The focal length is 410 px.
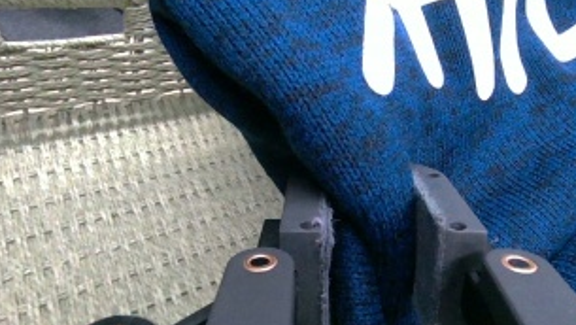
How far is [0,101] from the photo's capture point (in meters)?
0.335

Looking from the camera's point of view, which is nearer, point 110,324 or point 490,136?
point 110,324

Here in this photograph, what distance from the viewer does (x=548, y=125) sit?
0.126 metres

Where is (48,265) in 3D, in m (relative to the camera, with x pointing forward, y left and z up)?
(0.280, 0.155, -0.067)

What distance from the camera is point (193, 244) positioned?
307mm

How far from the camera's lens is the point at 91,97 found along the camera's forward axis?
36.5cm

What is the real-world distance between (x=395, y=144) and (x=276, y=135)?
0.092 feet

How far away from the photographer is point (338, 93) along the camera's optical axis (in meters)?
0.083

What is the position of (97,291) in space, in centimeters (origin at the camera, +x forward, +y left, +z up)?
(27.5, 12.2, -8.4)

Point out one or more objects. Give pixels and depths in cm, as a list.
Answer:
- basket (70, 180): 32.3 cm
- blue knit (535, 135): 12.3 cm

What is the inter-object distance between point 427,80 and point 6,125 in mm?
352

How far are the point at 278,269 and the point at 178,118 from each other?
0.334 metres

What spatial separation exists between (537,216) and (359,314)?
0.208 feet

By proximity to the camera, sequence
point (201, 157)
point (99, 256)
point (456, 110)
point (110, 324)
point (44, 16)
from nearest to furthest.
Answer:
point (110, 324), point (456, 110), point (99, 256), point (201, 157), point (44, 16)

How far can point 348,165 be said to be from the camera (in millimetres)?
83

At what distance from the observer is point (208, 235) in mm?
314

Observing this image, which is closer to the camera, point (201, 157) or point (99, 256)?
point (99, 256)

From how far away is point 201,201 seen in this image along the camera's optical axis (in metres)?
0.331
